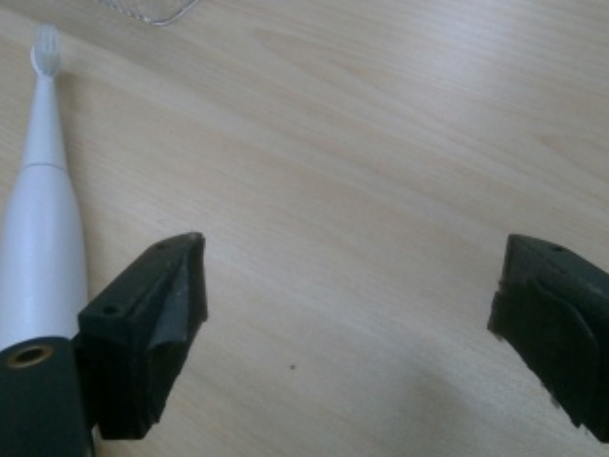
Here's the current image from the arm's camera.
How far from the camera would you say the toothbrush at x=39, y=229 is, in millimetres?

145 mm

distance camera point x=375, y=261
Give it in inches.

5.9 in

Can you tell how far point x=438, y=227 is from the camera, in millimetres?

157 mm

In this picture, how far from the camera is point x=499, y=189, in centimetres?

16.7 cm

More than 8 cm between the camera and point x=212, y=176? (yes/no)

Yes

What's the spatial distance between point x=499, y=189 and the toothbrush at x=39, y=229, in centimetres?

17.5 cm

